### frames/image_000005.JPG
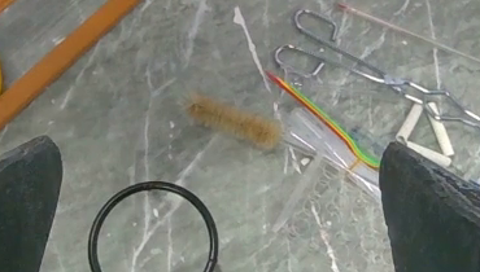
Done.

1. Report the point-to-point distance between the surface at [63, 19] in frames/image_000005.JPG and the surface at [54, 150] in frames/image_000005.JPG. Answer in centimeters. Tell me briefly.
About 43.0 cm.
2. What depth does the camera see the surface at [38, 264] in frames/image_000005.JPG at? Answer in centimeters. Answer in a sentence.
The camera is 13.8 cm from the surface at [38, 264] in frames/image_000005.JPG.
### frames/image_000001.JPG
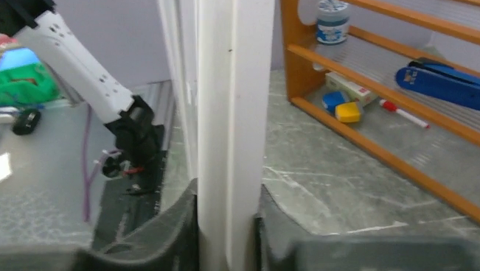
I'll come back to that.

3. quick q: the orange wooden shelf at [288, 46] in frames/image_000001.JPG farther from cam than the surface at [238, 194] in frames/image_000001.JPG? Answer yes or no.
Yes.
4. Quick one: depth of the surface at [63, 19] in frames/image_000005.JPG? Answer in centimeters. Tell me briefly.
Estimated at 54.1 cm.
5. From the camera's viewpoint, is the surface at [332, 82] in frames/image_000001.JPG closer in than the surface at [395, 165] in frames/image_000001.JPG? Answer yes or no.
No.
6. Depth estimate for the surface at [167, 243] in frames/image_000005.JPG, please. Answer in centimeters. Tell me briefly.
48.8 cm from the camera.
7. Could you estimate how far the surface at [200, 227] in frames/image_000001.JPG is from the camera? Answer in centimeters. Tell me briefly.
10.6 cm, roughly.
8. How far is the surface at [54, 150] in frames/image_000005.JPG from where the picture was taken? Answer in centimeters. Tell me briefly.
About 14.7 cm.
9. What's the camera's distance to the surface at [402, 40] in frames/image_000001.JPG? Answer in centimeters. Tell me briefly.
About 80.7 cm from the camera.
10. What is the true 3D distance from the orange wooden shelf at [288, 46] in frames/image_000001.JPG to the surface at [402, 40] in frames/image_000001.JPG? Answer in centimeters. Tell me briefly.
Approximately 35.3 cm.
